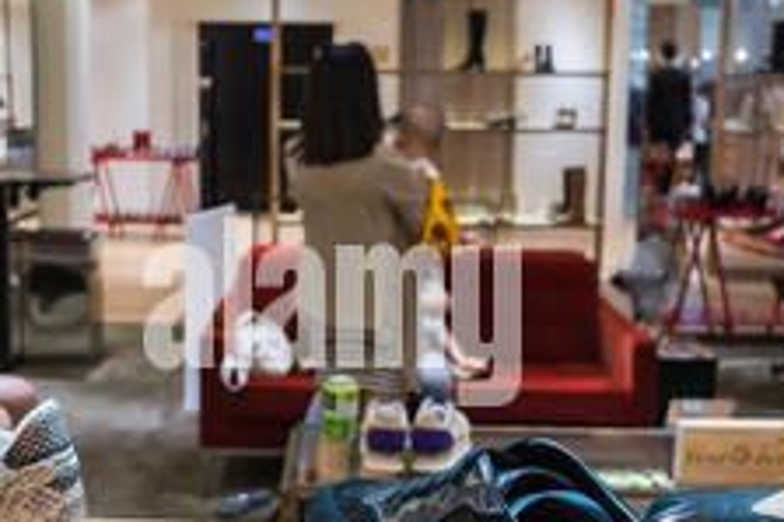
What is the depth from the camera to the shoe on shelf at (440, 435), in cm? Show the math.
Opposite edges: (429, 397), (429, 473)
Actual size parallel to the image plane: about 20.8 cm
Apparent size = 473 - 397 = 76 px
Focal length: about 1250 px
Distance from the camera = focal length * actual size / apparent size = 1250 * 20.8 / 76 = 342.1 cm
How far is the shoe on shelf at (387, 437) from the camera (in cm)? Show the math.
Opposite edges: (385, 397), (383, 477)
Actual size parallel to the image plane: about 22.3 cm
Apparent size = sqrt((385 - 383)^2 + (477 - 397)^2) = 80 px
Distance from the camera = focal length * actual size / apparent size = 1250 * 22.3 / 80 = 348.4 cm
